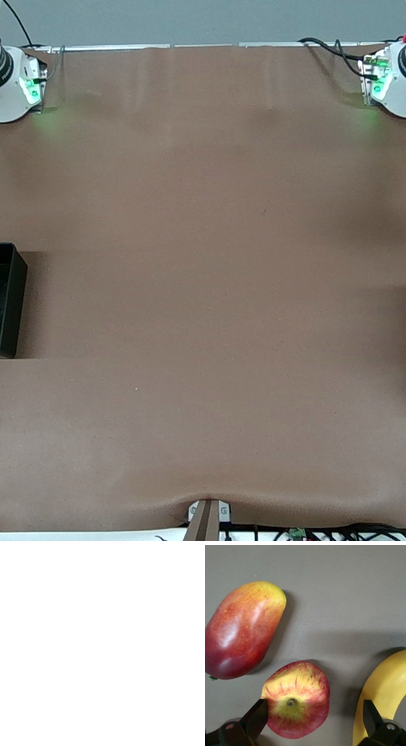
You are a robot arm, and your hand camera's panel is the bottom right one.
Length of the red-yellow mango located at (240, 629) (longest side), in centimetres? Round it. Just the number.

11

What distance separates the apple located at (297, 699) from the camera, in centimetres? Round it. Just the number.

15

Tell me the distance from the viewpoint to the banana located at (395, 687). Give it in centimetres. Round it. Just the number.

16

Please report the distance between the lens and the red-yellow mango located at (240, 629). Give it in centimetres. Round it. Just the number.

16

